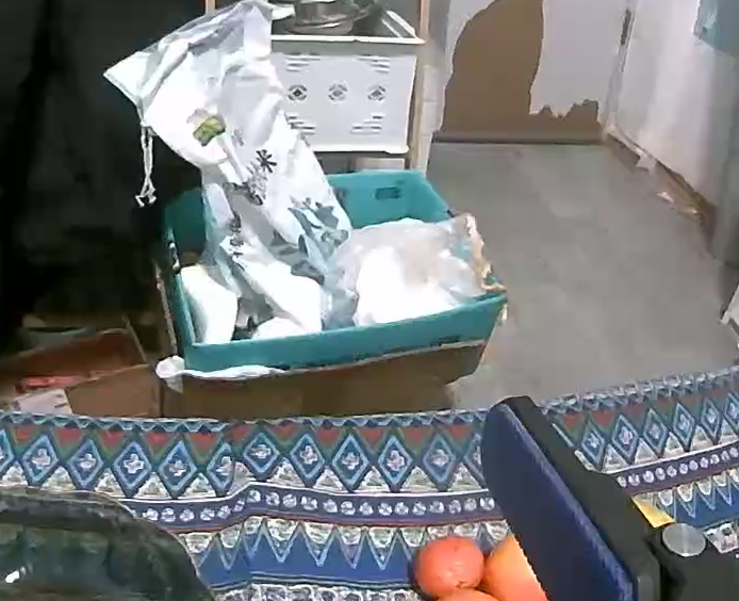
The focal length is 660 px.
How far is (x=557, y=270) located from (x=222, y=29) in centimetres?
102.1

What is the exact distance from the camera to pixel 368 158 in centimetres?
90.2

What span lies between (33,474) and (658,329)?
1.24 m

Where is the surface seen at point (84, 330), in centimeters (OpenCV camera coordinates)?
(-40.7, 5.1, 88.1)

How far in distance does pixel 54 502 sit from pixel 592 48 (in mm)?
1894

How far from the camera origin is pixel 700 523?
1.667 feet

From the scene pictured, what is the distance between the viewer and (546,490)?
9.5cm

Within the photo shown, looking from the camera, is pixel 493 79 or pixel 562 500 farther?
pixel 493 79

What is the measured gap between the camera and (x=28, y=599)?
375 mm

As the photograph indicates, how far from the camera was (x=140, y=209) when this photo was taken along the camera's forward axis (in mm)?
683

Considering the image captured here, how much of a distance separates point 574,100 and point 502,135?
27.2 cm

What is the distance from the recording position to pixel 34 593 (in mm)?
380

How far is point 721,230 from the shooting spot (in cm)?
152.1

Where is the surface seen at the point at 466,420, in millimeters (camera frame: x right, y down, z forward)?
(84, 101, 542)

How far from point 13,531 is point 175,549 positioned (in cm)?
13.8

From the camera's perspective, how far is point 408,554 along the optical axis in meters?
0.46

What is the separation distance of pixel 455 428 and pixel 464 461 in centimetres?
2.9

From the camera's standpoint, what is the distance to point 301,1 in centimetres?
85.8

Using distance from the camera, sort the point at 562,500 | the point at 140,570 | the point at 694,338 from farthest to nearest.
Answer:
the point at 694,338 → the point at 140,570 → the point at 562,500

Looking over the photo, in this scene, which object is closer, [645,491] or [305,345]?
[645,491]

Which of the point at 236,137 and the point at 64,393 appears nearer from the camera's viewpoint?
the point at 236,137

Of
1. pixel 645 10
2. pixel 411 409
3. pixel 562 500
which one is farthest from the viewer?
pixel 645 10

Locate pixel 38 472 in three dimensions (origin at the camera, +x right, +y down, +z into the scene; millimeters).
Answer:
(-244, 140, 444)
